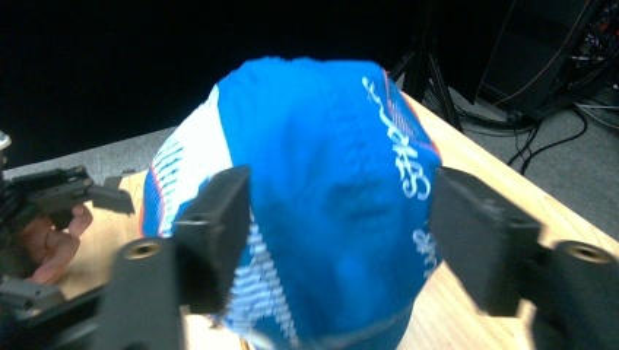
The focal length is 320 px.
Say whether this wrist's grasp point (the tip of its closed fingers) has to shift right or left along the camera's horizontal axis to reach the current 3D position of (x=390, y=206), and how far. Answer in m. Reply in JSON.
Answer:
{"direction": "right", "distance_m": 0.025}

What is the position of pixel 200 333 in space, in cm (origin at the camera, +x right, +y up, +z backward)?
(-10.4, -15.3, -30.5)

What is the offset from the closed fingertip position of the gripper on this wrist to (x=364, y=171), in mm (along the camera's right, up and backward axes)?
(14, 10, -18)

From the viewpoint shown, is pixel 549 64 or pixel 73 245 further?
pixel 549 64

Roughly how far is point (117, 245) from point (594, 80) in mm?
2022

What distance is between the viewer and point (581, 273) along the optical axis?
59 millimetres

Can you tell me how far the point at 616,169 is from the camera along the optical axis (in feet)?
4.181

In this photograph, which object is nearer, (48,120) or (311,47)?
(48,120)

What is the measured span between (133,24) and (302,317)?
44.51 inches

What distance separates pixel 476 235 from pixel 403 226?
0.058 metres

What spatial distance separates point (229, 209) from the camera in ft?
0.240

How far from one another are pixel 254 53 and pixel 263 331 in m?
1.213

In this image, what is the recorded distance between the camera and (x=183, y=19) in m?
1.025

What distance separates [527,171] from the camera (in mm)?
1278

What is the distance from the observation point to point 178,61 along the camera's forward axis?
1.110 m

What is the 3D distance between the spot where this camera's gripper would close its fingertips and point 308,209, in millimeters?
20

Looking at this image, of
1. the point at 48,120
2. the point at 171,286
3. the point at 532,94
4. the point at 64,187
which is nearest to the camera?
the point at 171,286

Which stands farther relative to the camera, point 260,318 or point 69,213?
point 69,213

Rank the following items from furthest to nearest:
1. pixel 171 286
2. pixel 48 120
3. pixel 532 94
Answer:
pixel 532 94, pixel 48 120, pixel 171 286

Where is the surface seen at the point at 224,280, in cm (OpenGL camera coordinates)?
(-1.9, -2.4, -7.2)

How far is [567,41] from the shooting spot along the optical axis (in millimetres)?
1102

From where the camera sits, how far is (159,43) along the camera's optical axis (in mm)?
1042

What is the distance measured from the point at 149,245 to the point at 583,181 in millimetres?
1617

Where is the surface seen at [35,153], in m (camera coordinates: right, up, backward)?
(-0.956, 0.077, -1.104)

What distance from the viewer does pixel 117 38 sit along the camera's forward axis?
0.980m

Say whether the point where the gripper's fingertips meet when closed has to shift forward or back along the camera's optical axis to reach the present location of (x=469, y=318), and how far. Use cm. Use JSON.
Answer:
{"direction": "forward", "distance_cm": 19.6}

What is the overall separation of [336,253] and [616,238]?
1.398 m
